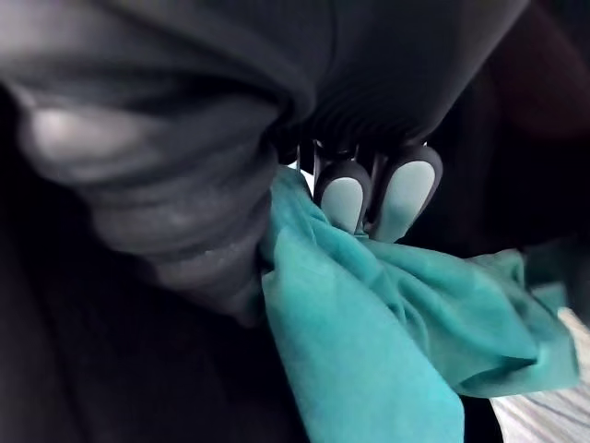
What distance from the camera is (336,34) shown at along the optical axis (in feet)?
0.170

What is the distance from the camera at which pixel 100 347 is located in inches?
2.62

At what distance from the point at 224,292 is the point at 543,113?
20.6 centimetres

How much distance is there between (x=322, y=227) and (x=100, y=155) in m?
0.062

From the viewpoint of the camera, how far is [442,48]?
0.060 metres

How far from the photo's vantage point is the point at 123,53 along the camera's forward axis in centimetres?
3.7

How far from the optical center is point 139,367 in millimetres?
70

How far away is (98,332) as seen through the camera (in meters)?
0.067

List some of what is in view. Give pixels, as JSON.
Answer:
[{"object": "crumpled teal cloth", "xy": [369, 315]}]

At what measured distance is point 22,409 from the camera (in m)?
0.053

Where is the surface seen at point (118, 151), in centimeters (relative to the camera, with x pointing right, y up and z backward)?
(-2.8, 1.3, -4.5)

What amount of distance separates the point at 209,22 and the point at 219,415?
0.088 meters

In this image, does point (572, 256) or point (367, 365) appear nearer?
point (367, 365)

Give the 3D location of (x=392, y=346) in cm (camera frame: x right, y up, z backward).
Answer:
(2.8, -3.1, -7.7)

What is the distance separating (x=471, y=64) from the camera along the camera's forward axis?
0.067 m

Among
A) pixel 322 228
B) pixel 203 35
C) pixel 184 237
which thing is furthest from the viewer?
pixel 322 228

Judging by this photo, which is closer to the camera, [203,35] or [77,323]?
[203,35]

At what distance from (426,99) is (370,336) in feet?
0.215
